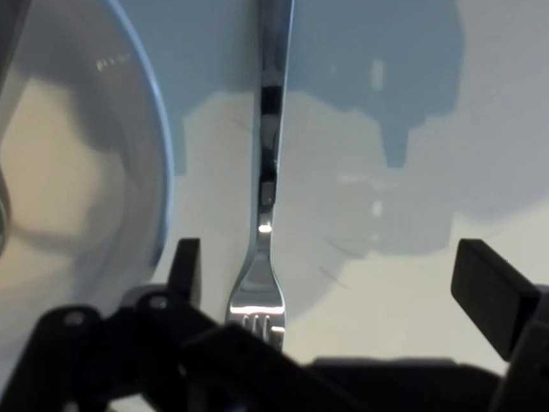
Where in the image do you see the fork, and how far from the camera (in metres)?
(268, 143), 0.195 metres

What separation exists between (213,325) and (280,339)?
0.422ft

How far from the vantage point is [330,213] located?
21.0 centimetres

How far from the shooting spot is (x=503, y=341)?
13.7 cm

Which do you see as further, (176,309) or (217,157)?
(217,157)

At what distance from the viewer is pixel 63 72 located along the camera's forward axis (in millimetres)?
163

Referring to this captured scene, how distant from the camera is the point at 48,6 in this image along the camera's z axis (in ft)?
0.478

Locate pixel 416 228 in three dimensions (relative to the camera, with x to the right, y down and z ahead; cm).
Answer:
(6.3, 1.0, 21.8)

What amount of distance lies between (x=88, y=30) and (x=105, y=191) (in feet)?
0.198

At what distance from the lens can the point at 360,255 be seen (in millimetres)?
219

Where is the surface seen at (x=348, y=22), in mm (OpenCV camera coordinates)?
(28, -71, 185)

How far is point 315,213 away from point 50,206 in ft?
0.363

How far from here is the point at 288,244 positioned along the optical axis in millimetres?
213

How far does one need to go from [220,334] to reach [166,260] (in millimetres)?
118

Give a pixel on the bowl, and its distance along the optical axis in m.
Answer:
(81, 164), 0.177 m

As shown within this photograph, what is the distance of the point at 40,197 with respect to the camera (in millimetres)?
180

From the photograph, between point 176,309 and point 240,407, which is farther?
point 176,309

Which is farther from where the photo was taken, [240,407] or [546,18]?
[546,18]

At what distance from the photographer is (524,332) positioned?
0.101m
